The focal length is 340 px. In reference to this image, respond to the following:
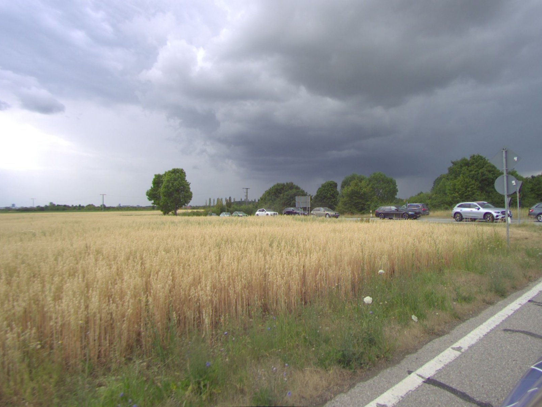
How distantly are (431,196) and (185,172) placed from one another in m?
42.1

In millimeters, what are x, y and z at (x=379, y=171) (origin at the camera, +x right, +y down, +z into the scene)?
(20737, -5828, 63980)

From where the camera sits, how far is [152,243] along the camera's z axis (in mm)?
5344

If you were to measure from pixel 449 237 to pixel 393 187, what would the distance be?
183 feet

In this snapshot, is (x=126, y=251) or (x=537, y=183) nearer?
(x=126, y=251)

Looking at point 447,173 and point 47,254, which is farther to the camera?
point 447,173

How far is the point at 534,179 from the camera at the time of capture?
191ft

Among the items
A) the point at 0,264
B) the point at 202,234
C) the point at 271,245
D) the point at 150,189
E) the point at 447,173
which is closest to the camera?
the point at 0,264

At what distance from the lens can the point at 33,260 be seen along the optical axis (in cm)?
398

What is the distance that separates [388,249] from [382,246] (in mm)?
173

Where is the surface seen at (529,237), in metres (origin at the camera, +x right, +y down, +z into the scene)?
(10.58, 1.32, 13.77)

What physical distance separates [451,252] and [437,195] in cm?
5389

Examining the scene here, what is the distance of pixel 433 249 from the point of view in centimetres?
796

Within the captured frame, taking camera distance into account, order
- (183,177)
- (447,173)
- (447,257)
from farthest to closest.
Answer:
1. (447,173)
2. (183,177)
3. (447,257)

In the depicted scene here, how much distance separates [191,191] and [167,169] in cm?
514

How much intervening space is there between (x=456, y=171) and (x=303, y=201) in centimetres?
3539

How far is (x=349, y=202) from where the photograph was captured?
197 ft

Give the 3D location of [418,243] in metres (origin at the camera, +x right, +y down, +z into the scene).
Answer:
(3.38, 0.87, 7.70)

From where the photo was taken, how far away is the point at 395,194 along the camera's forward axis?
206ft

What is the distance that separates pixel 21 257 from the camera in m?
4.31

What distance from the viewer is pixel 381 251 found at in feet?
21.6

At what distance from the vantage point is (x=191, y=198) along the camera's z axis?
57.4m

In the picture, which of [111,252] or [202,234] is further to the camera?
[202,234]
